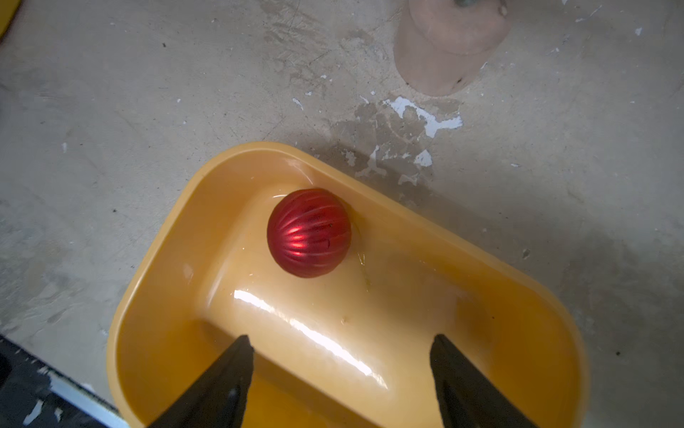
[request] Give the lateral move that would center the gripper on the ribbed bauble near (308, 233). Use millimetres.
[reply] left: 20 mm
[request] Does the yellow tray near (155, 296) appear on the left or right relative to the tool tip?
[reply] left
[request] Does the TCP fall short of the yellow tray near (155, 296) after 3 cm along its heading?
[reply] yes
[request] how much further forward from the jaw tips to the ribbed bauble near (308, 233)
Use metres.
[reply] 0.063 m
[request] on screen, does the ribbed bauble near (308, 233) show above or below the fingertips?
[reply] above
